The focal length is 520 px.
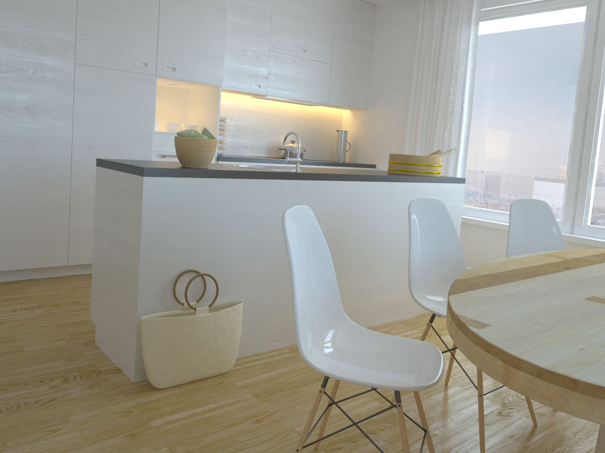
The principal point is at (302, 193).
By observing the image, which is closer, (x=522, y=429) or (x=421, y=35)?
(x=522, y=429)

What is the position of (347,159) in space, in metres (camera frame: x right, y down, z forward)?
(0.52, -0.40, 6.13)

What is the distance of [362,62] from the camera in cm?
575

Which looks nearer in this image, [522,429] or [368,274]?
[522,429]

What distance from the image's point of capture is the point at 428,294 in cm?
226

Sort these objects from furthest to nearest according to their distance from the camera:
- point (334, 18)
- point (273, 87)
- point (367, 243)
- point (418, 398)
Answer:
point (334, 18) → point (273, 87) → point (367, 243) → point (418, 398)

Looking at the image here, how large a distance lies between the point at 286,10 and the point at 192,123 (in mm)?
1414

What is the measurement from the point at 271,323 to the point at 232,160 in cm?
213

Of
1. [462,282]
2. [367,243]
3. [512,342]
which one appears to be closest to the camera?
[512,342]

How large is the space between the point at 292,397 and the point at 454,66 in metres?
3.67

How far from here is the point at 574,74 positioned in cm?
425

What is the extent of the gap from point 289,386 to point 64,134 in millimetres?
2449

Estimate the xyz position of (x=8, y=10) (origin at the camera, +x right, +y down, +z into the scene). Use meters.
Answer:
(-1.90, -1.18, 3.38)

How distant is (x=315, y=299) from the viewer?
5.55 ft

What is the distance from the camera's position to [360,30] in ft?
18.6

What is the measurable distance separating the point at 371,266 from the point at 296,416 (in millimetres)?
1271

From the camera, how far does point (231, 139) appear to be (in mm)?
5244

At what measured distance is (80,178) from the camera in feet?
12.4

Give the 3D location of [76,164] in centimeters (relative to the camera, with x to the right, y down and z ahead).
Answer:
(-163, -21, 376)

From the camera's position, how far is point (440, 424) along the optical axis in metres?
2.14

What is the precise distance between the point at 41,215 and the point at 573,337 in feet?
11.5

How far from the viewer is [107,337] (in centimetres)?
254
